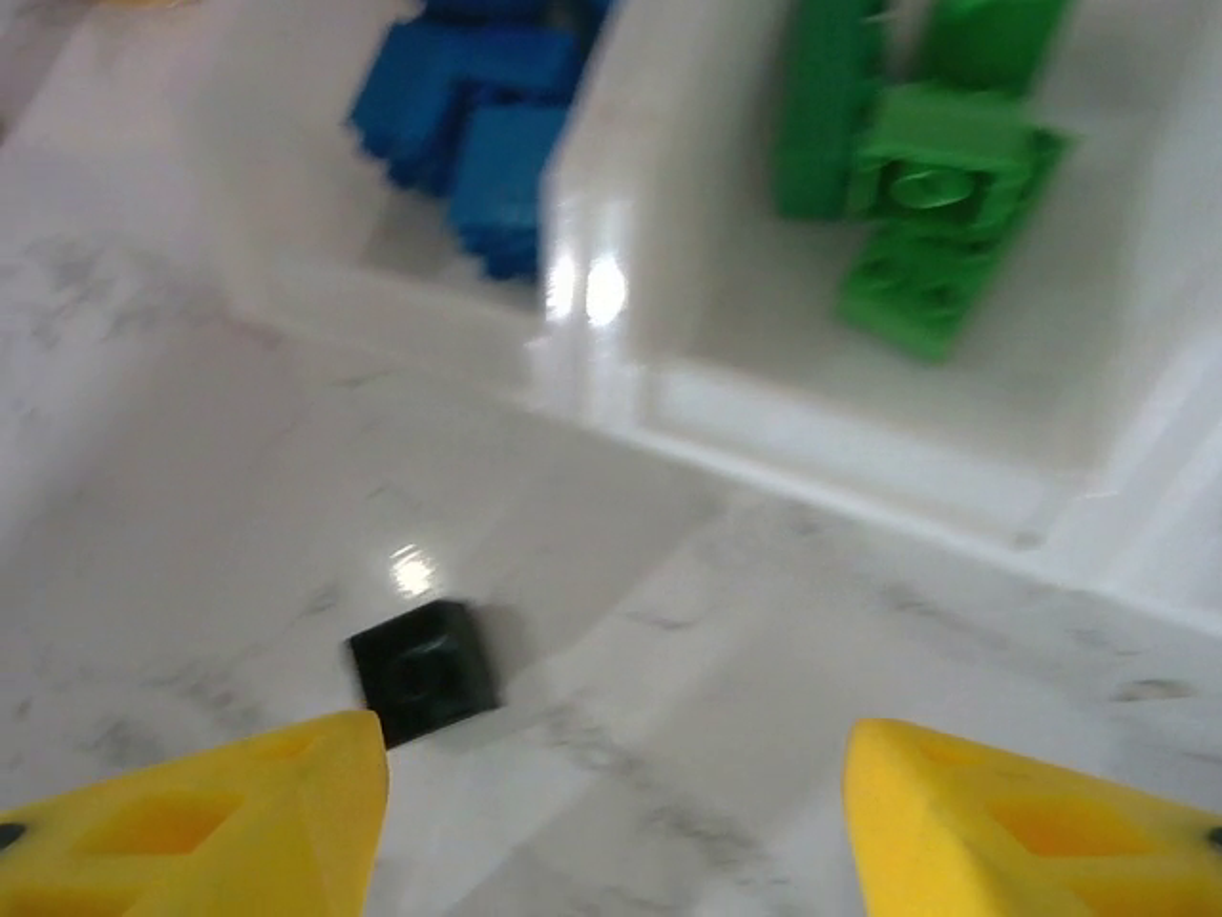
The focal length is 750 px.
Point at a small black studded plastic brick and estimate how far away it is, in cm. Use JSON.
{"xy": [422, 663], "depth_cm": 19.7}
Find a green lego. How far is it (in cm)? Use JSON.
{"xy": [913, 285], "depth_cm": 18.9}
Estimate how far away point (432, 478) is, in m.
0.234
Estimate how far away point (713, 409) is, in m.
0.175
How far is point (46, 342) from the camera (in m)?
0.285
